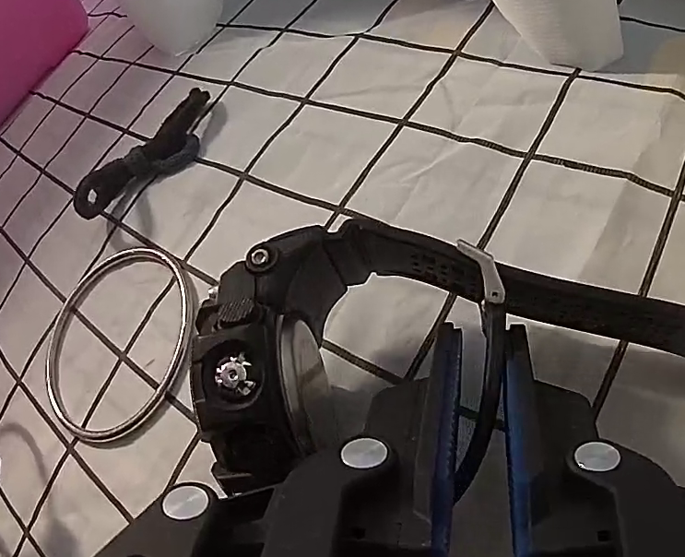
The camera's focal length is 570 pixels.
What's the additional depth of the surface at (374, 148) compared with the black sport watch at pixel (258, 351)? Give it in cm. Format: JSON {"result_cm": 8.8}
